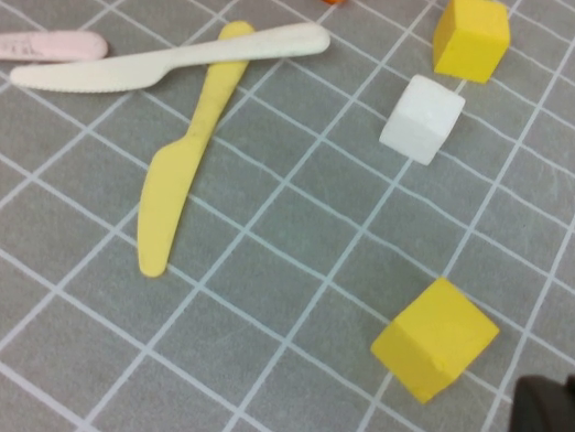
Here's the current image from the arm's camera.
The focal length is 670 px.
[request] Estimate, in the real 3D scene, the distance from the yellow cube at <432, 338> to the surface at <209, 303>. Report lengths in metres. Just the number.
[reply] 0.100
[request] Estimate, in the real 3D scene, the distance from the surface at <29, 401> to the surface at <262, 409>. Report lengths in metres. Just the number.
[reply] 0.094
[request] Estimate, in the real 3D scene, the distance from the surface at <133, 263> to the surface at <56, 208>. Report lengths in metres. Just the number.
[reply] 0.045
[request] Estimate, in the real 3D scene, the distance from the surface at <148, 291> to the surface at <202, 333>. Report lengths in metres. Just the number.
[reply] 0.031
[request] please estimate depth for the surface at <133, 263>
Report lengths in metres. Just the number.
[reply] 0.307
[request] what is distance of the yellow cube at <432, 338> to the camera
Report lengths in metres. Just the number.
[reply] 0.277
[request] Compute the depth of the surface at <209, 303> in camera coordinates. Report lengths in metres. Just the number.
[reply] 0.303
